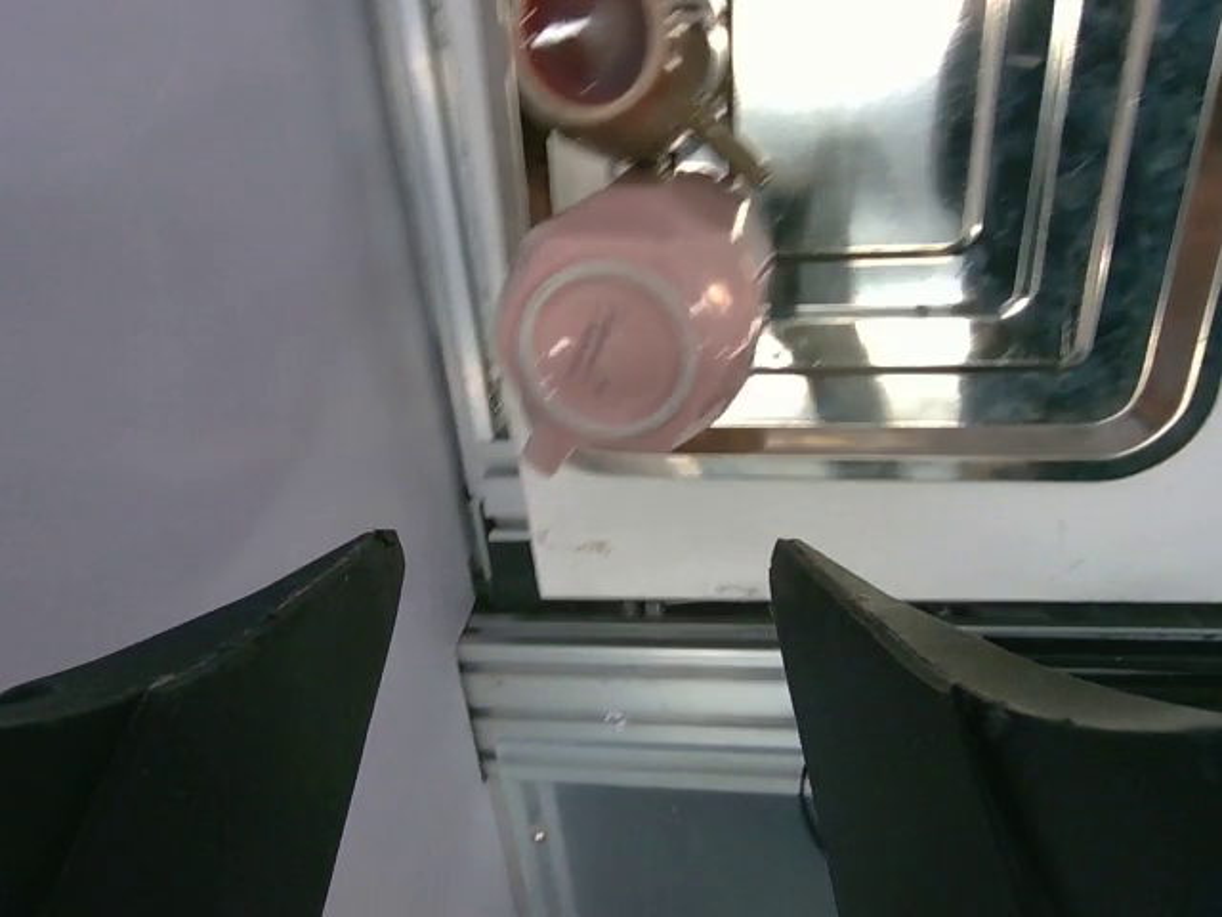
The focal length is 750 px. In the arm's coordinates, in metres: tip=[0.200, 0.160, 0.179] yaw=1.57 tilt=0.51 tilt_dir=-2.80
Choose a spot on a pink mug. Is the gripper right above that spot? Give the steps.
Pink mug: pixel (604, 346)
Spot straight below the gripper: (632, 445)
Offset right in the image ≈ -0.008 m
Offset up in the image ≈ 0.026 m
Image right, in the arm's axes = (cos(yaw), sin(yaw)) = (cos(1.57), sin(1.57)) = (0.001, 1.000)
Image up, in the arm's axes = (-sin(yaw), cos(yaw)) = (-1.000, 0.001)
Move = offset right × image right + offset up × image up = -0.008 × (0.001, 1.000) + 0.026 × (-1.000, 0.001) = (-0.026, -0.008) m
Goal = tip + move = (0.200, 0.160) + (-0.026, -0.008) = (0.174, 0.152) m
Distance to move = √((-0.026)² + (-0.008)²) = 0.027 m
Lined up (within 0.02 m)? 0.027 ≥ 0.02, so no
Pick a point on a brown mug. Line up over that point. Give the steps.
Brown mug: pixel (592, 50)
Spot straight below the gripper: (632, 445)
Offset right in the image ≈ -0.016 m
Offset up in the image ≈ 0.097 m
Image right, in the arm's axes = (cos(yaw), sin(yaw)) = (cos(1.57), sin(1.57)) = (0.001, 1.000)
Image up, in the arm's axes = (-sin(yaw), cos(yaw)) = (-1.000, 0.001)
Move = offset right × image right + offset up × image up = -0.016 × (0.001, 1.000) + 0.097 × (-1.000, 0.001) = (-0.097, -0.016) m
Goal = tip + move = (0.200, 0.160) + (-0.097, -0.016) = (0.103, 0.144) m
Distance to move = √((-0.097)² + (-0.016)²) = 0.098 m
Lined up to begin with (within 0.02 m)? 0.098 ≥ 0.02, so no
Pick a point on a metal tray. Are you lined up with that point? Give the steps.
Metal tray: pixel (1070, 432)
Spot straight below the gripper: (632, 445)
Offset right in the image ≈ 0.152 m
Offset up in the image ≈ -0.026 m
Image right, in the arm's axes = (cos(yaw), sin(yaw)) = (cos(1.57), sin(1.57)) = (0.001, 1.000)
Image up, in the arm's axes = (-sin(yaw), cos(yaw)) = (-1.000, 0.001)
Move = offset right × image right + offset up × image up = 0.152 × (0.001, 1.000) + (-0.026) × (-1.000, 0.001) = (0.026, 0.152) m
Goal = tip + move = (0.200, 0.160) + (0.026, 0.152) = (0.226, 0.312) m
Distance to move = √(0.026² + 0.152²) = 0.154 m
Lined up (within 0.02 m)? 0.154 ≥ 0.02, so no
